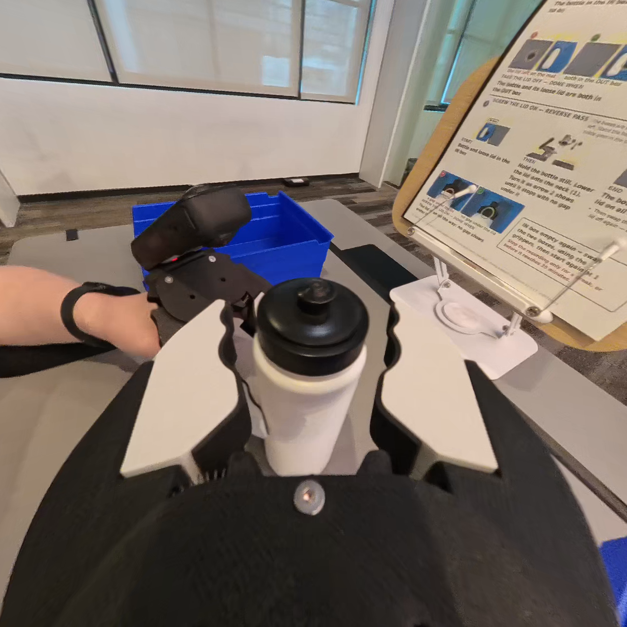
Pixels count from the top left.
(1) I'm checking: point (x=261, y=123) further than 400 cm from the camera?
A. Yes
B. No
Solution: B
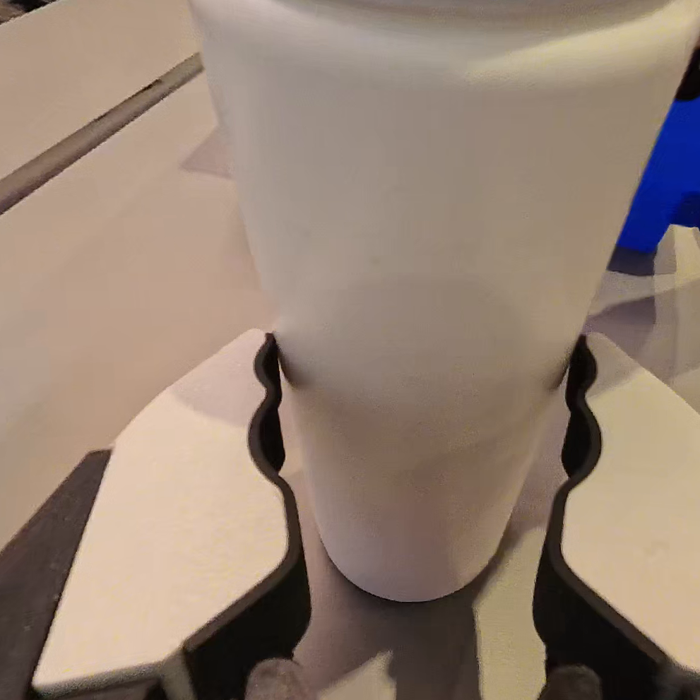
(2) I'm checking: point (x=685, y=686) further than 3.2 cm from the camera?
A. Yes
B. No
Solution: A
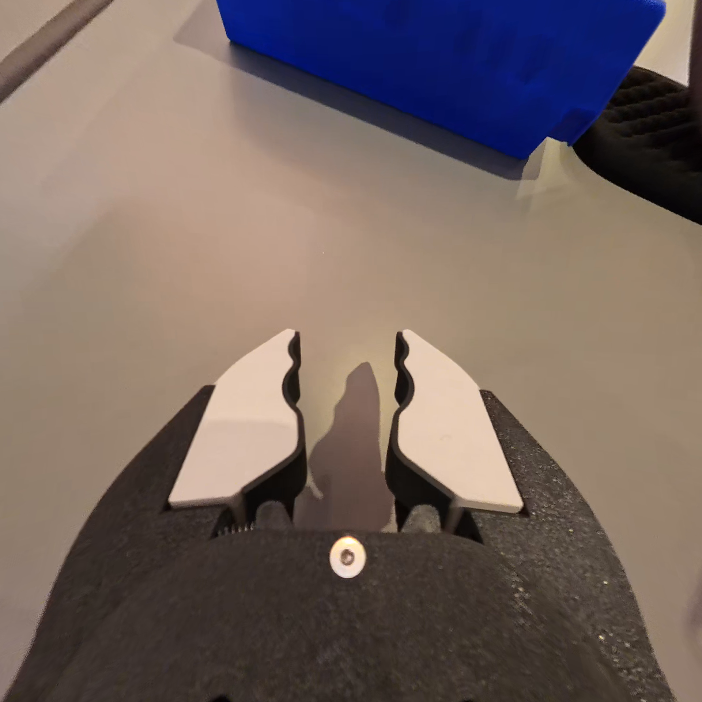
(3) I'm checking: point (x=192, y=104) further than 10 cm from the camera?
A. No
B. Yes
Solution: B
